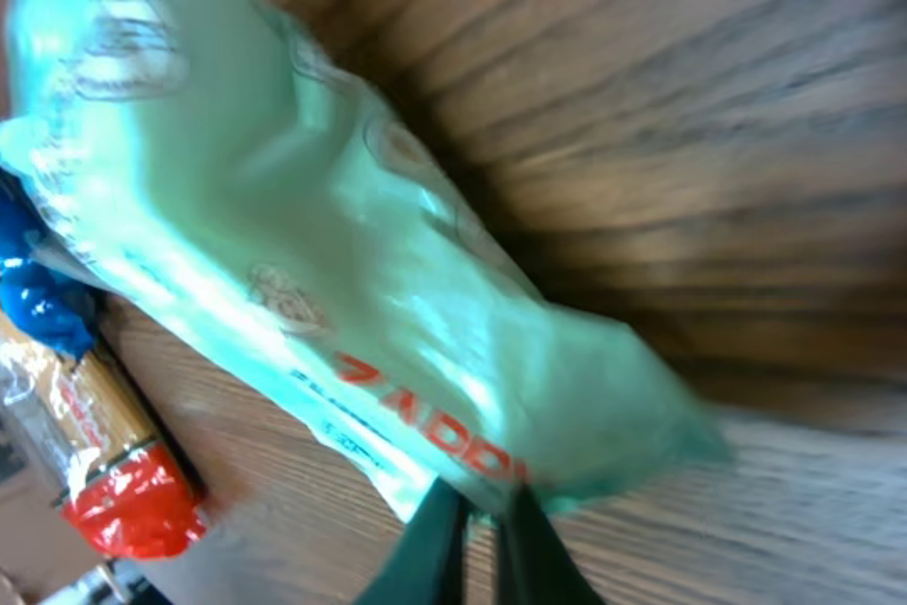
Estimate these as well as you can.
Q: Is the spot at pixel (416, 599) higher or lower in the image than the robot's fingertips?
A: Lower
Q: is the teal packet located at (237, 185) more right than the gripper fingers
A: Nope
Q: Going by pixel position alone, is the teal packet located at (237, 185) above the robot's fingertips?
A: Yep
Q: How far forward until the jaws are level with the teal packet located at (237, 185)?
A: 1.0 cm
